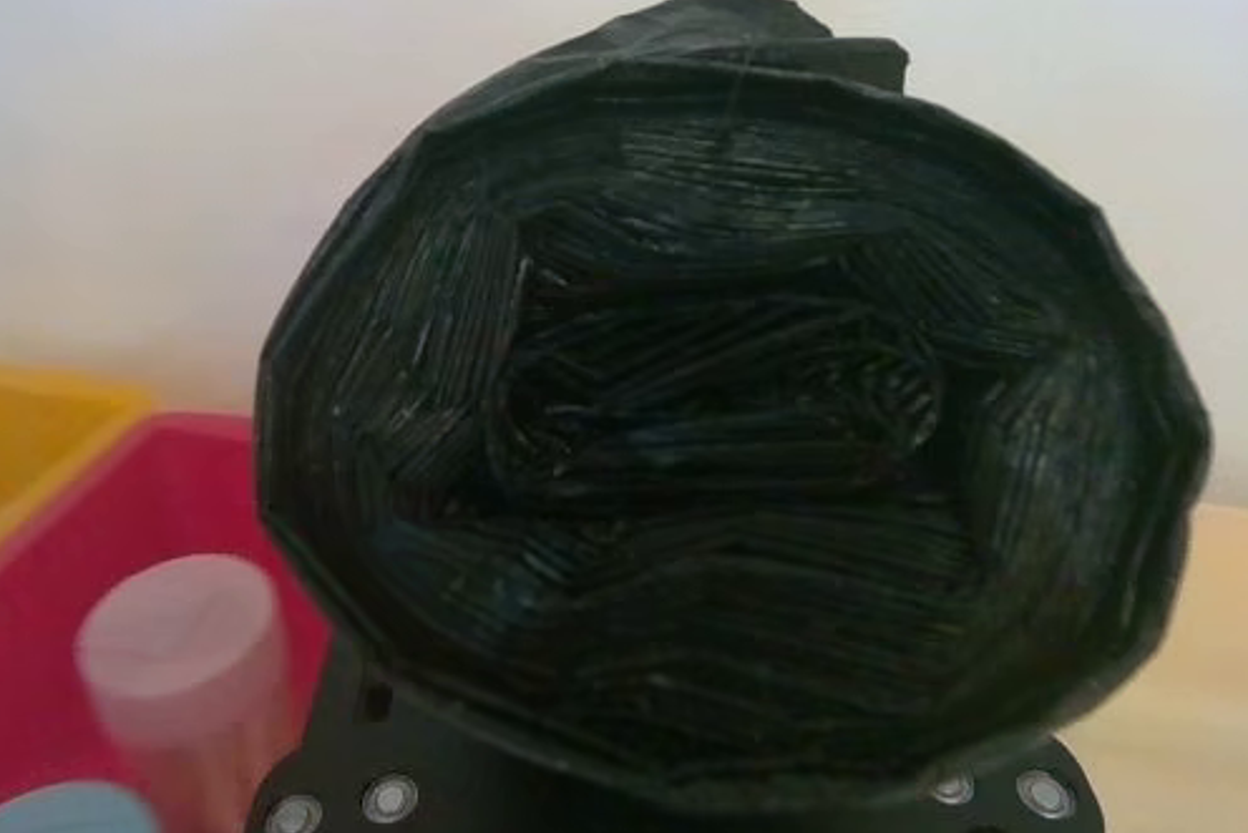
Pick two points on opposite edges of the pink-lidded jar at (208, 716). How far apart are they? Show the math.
Physical size: about 4.6 cm
Edge pixels: (113, 736), (293, 700)
Size in pixels = sqrt((293 - 113)^2 + (736 - 700)^2) = 184 px
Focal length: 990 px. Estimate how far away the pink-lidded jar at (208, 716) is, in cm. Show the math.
Distance from the camera = focal length * physical size / size in pixels = 990 * 4.6 / 184 = 24.8 cm
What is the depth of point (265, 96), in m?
0.368
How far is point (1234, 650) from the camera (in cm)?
32.3
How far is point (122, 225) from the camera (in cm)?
41.3
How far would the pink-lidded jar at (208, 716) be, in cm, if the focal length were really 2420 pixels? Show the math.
Distance from the camera = focal length * physical size / size in pixels = 2420 * 4.6 / 184 = 60.5 cm
